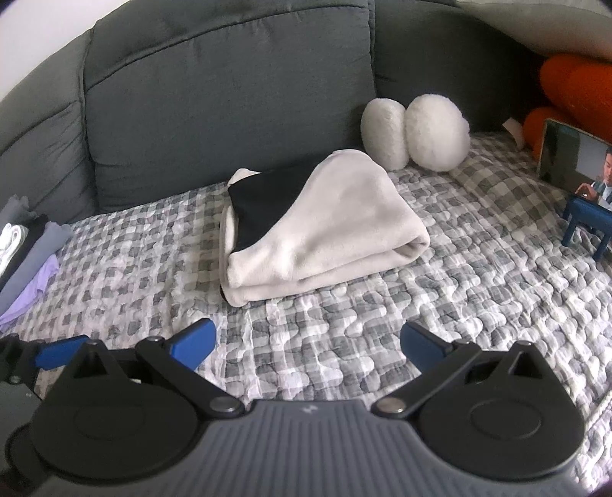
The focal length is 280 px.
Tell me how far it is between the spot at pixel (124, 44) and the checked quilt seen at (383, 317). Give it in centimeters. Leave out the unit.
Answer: 61.8
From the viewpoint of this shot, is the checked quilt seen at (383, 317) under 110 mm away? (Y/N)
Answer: N
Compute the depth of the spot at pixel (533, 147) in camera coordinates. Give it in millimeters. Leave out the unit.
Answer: 353
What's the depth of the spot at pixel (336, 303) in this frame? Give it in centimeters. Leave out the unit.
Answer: 24.2
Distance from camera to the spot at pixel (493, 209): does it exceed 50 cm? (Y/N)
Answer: N
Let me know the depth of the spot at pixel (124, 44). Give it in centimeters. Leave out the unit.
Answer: 34.0
